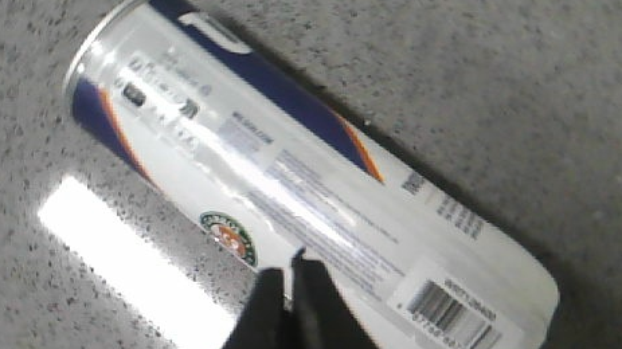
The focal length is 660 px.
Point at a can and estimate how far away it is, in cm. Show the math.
Pixel: (259, 161)
Edge pixels: (257, 269), (359, 131)
Size in the image = √((359 - 257)² + (269 - 131)²) = 172 px
Physical size ≈ 6.7 cm
Distance from the camera = focal length · physical size / size in the image = 660 · 6.7 / 172 = 25.7 cm
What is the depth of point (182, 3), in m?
0.282
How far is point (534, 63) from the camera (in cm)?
32.3
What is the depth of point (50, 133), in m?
0.338
